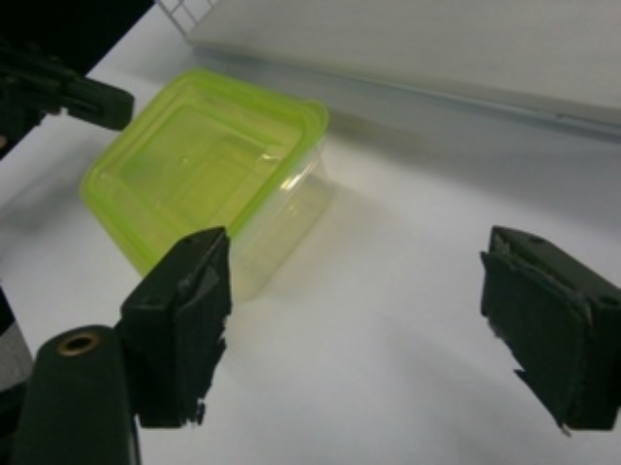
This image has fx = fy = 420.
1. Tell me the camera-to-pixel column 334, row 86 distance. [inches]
11.0 inches.
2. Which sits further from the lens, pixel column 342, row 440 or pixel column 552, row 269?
Pixel column 342, row 440.
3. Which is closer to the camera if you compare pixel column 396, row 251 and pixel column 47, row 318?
Pixel column 396, row 251.
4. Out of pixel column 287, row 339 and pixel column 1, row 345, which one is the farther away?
Pixel column 1, row 345.
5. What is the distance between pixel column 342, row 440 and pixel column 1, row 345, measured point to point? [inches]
62.6 inches.
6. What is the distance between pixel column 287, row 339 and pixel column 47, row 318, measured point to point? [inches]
7.8 inches.
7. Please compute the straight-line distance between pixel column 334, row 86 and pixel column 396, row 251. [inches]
5.4 inches.
